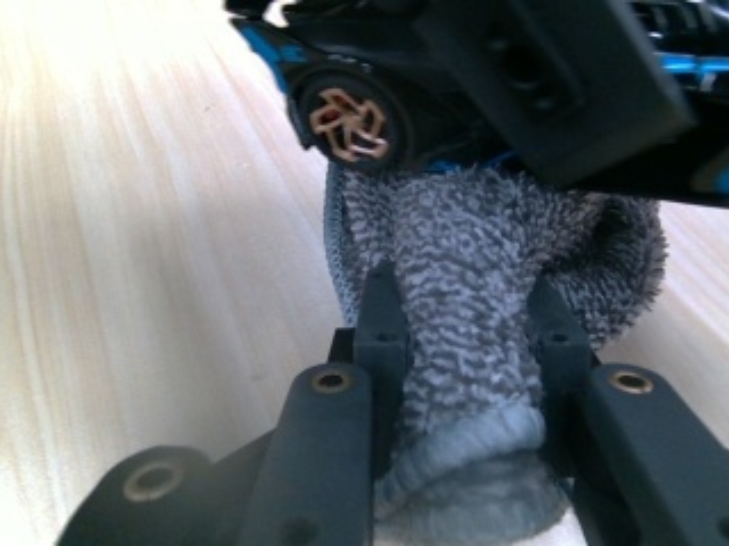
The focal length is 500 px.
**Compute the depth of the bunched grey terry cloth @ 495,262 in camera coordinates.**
8.2 centimetres

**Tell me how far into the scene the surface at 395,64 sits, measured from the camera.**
8.7 centimetres

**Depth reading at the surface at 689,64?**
6.9 centimetres

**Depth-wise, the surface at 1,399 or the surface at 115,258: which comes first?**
The surface at 1,399

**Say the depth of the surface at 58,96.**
26.6 centimetres

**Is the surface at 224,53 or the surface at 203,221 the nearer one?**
The surface at 203,221

